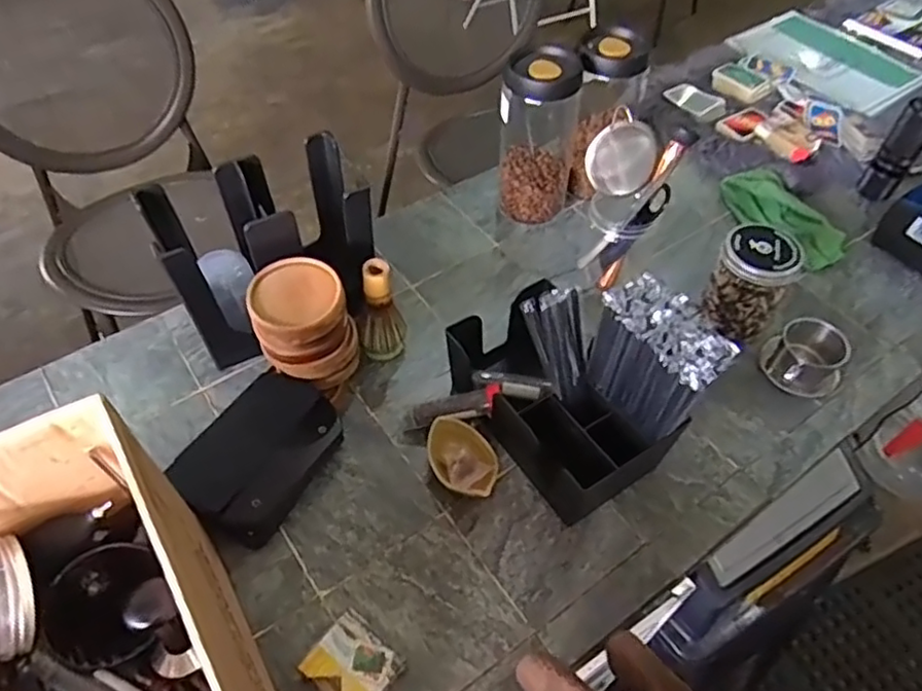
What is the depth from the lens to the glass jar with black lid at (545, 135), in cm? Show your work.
Edges: (547, 44), (525, 224)
Actual size parallel to the image plane ≈ 25.6 cm
Size in the image = sqrt((547 - 525)^2 + (224 - 44)^2) = 181 px
Focal length ≈ 650 px
Distance from the camera = focal length * actual size / size in the image = 650 * 25.6 / 181 = 91.9 cm
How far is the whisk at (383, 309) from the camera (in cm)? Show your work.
Edges: (380, 257), (380, 361)
Actual size parallel to the image plane ≈ 12.3 cm
Size in the image = 361 - 257 = 104 px
Distance from the camera = focal length * actual size / size in the image = 650 * 12.3 / 104 = 76.9 cm
